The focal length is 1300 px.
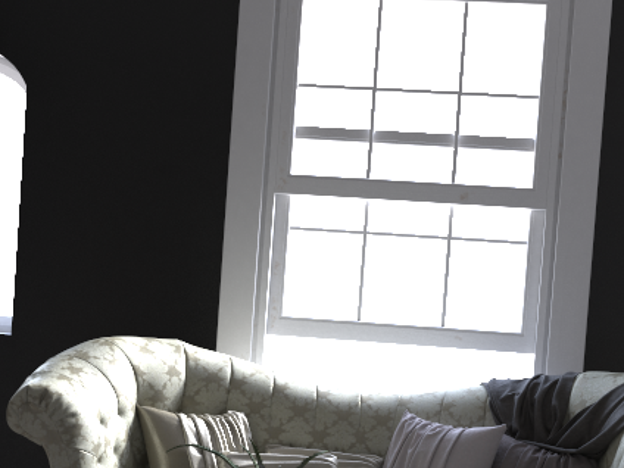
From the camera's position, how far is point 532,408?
580 centimetres

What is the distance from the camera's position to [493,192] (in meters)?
6.52

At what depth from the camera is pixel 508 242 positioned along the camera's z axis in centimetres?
657

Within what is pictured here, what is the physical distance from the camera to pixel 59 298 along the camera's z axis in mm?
6888

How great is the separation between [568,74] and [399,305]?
141 cm

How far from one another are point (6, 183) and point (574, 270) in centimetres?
315

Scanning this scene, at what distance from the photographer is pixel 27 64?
7008 mm

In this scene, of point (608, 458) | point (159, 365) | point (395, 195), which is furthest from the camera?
point (395, 195)

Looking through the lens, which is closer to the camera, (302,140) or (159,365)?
(159,365)

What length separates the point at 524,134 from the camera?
6.55m

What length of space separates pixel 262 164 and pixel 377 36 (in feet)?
2.82

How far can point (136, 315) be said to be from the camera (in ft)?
22.4

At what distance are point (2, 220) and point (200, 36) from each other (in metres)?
1.54

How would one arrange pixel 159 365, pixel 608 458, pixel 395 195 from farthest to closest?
1. pixel 395 195
2. pixel 159 365
3. pixel 608 458

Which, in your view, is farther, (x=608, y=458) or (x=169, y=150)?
(x=169, y=150)

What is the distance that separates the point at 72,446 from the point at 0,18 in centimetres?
283

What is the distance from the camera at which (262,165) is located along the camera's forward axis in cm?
666

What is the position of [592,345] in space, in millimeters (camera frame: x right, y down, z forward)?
(1408, 557, 6506)

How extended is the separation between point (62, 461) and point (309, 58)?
2587 millimetres

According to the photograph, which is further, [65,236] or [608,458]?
[65,236]

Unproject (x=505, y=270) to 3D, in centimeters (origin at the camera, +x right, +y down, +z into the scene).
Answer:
(97, 18, 657)

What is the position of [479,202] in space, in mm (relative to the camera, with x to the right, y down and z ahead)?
(831, -154, 6527)

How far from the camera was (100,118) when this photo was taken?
6.93 metres
